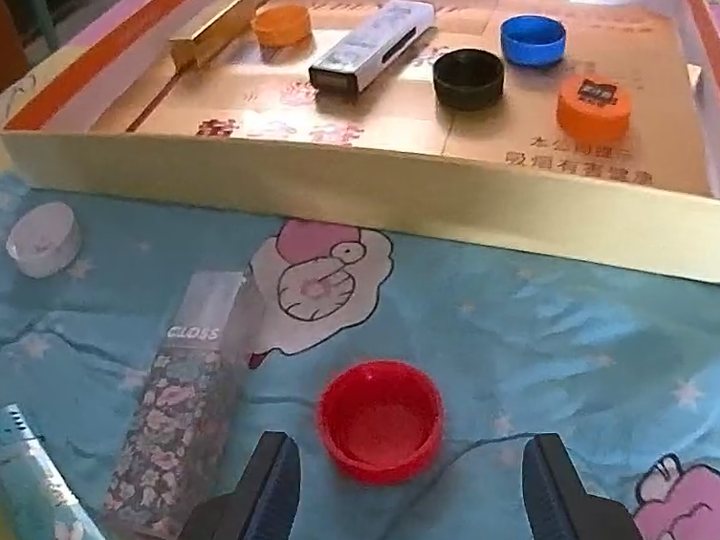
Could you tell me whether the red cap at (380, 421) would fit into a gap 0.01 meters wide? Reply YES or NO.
NO

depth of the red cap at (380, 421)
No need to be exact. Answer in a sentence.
From the viewpoint of this photo, the red cap at (380, 421) is 6 inches away.

